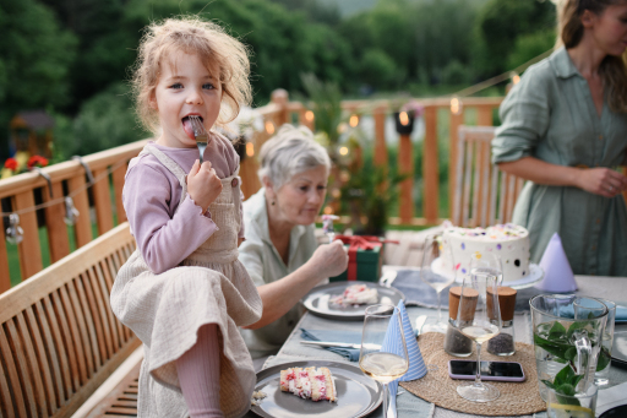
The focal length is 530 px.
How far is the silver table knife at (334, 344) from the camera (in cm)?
137.4
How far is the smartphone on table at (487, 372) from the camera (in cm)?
118.4
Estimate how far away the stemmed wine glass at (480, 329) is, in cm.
111.4
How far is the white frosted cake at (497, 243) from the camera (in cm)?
164.4
